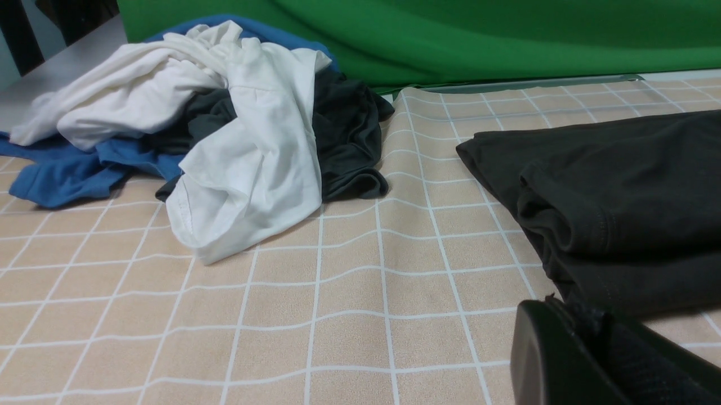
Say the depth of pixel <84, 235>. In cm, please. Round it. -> 42
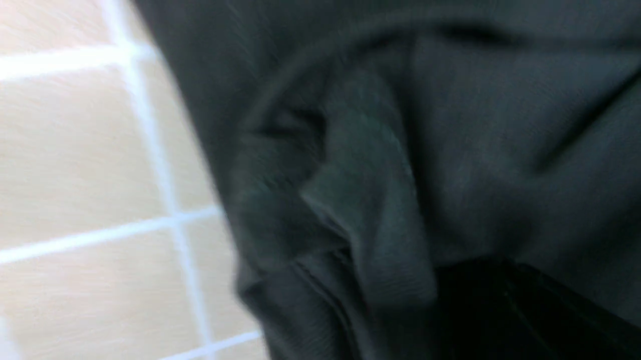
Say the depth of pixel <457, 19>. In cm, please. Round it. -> 11
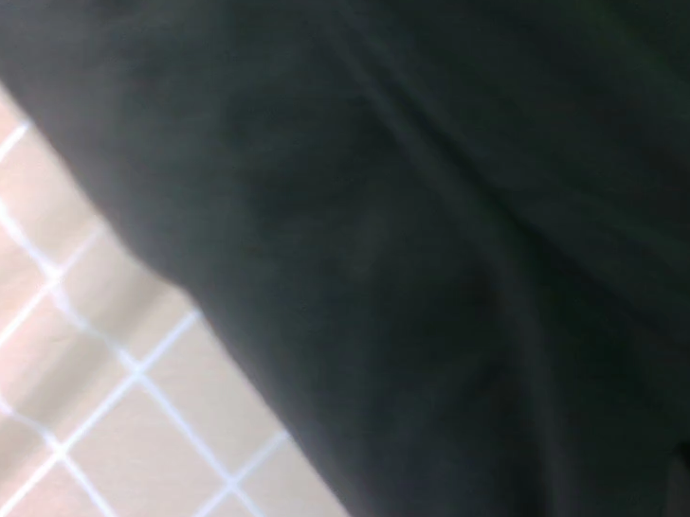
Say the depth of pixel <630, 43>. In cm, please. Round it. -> 23
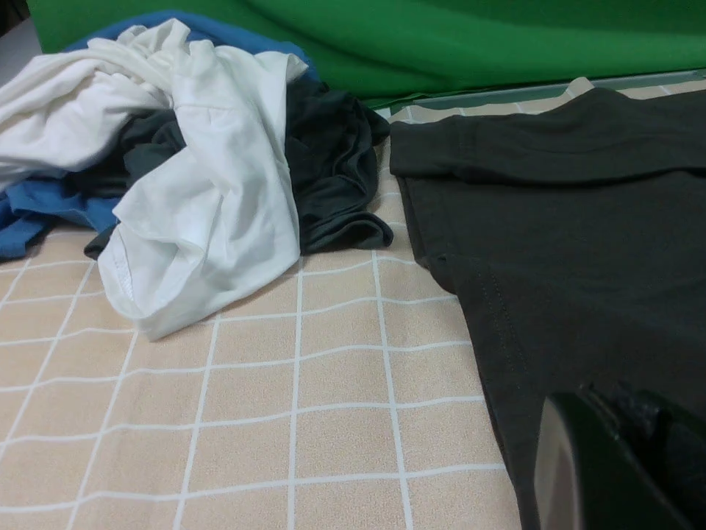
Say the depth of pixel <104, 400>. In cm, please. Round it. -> 34
